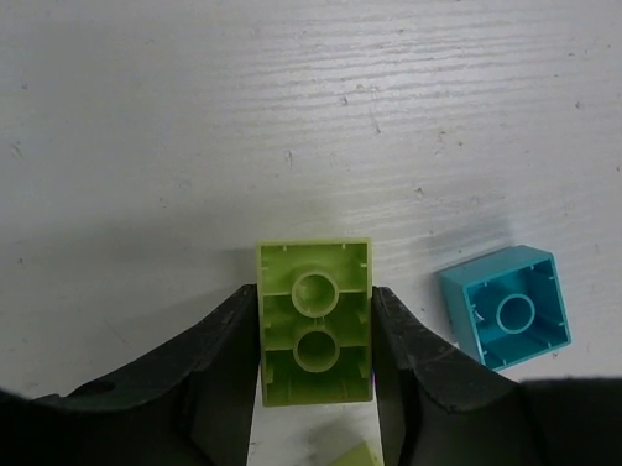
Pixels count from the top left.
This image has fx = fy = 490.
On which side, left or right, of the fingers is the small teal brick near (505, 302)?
right
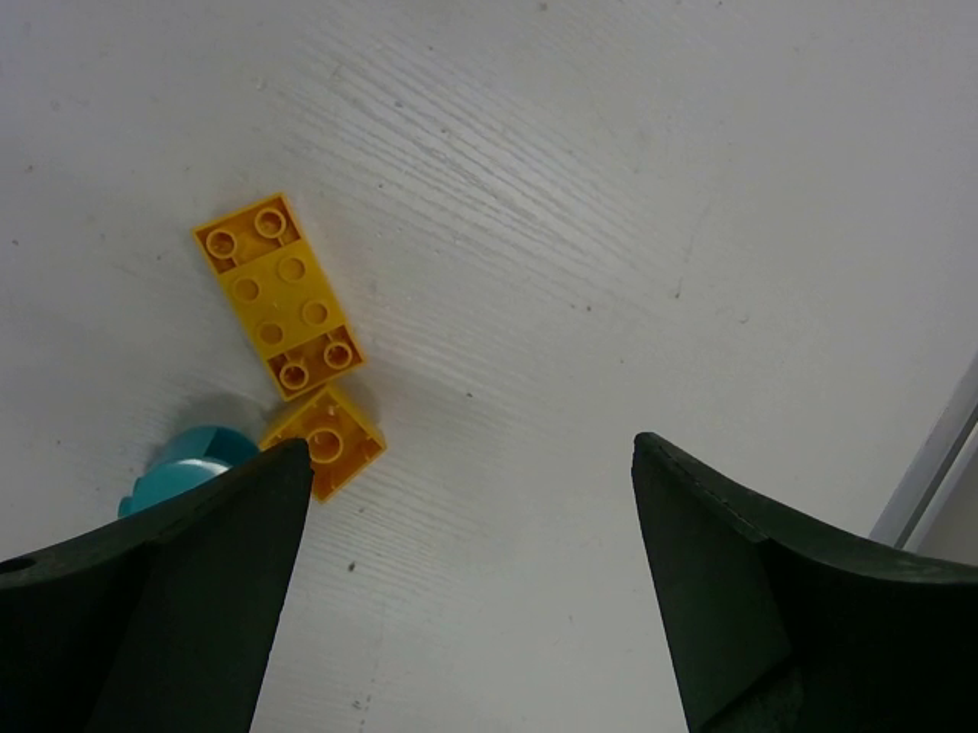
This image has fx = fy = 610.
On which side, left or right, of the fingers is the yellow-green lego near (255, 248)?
left
